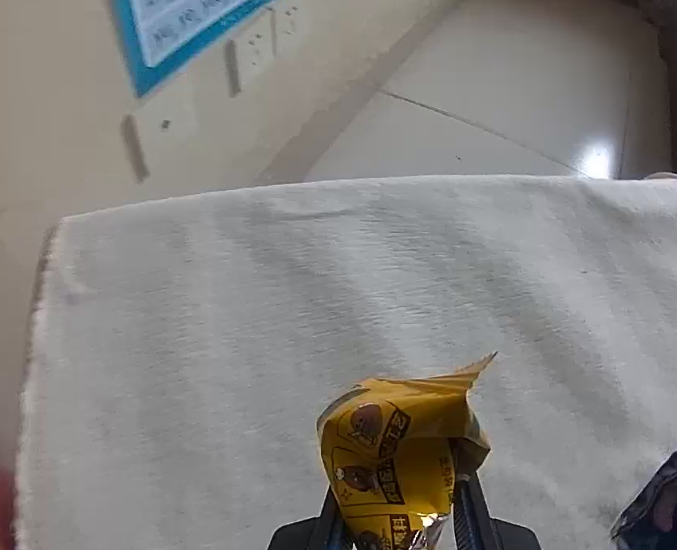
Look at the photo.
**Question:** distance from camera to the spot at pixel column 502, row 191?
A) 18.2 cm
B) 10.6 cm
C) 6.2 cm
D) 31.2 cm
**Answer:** D

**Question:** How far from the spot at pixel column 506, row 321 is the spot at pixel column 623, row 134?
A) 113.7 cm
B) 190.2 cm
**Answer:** A

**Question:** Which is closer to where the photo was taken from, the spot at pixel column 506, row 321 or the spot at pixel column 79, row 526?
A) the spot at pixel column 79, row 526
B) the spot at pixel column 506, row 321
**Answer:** A

